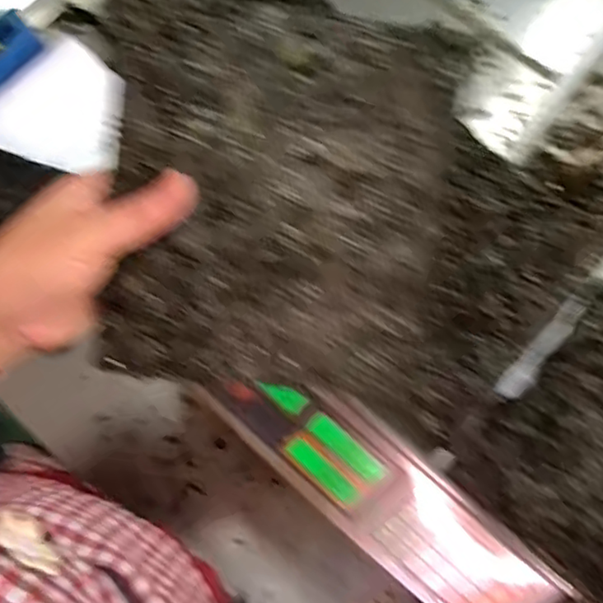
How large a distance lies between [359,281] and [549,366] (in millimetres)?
208

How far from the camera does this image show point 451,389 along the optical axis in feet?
1.450

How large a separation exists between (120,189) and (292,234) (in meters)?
0.094

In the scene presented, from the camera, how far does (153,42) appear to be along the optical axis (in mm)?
298

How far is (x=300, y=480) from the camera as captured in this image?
55.5 centimetres

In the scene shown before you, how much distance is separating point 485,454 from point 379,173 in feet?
0.784

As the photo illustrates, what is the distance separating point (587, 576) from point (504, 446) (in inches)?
3.84

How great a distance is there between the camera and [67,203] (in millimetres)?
321

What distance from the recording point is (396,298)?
36.1 cm

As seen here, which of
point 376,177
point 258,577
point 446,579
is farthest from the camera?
point 258,577

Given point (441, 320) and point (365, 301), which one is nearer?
point (365, 301)

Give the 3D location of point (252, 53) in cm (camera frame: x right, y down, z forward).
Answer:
(-2.5, -12.5, 30.9)

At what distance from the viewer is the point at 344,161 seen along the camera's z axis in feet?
1.090

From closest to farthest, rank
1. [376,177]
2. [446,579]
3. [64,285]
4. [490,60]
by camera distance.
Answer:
1. [64,285]
2. [376,177]
3. [446,579]
4. [490,60]

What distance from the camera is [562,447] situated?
47.3cm

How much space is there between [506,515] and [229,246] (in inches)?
11.23

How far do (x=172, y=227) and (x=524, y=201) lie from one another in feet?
0.960

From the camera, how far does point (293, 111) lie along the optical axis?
31.9cm

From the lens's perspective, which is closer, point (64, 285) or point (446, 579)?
point (64, 285)

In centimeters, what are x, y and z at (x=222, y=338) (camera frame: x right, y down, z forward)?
(-4.4, 2.0, 34.7)

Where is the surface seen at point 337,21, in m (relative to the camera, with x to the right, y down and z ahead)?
(0.017, -0.140, 0.309)

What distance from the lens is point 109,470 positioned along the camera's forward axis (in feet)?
2.343

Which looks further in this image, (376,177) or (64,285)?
(376,177)
